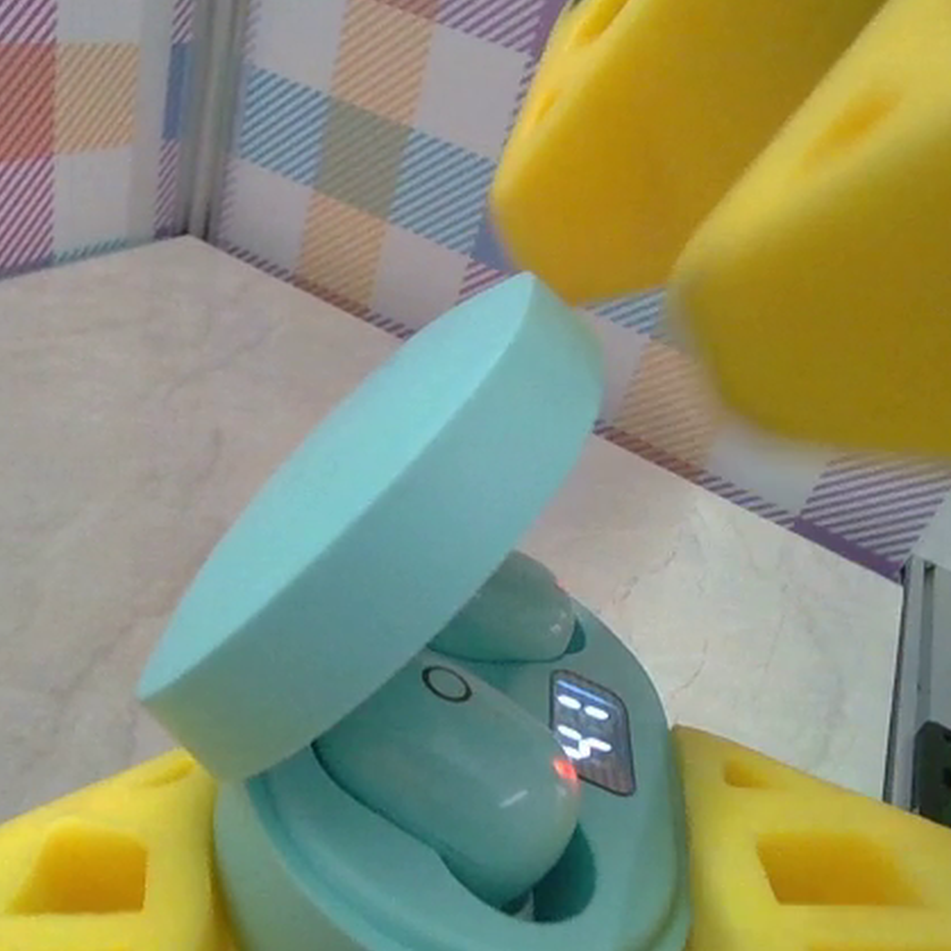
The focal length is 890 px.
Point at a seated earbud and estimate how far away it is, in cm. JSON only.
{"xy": [439, 752], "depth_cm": 6.4}
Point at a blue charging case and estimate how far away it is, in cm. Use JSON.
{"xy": [409, 495], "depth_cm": 5.5}
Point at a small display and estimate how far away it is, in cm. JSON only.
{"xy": [591, 718], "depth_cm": 8.2}
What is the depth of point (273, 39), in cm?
81.4
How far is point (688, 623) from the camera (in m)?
0.561
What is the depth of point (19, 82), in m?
0.677
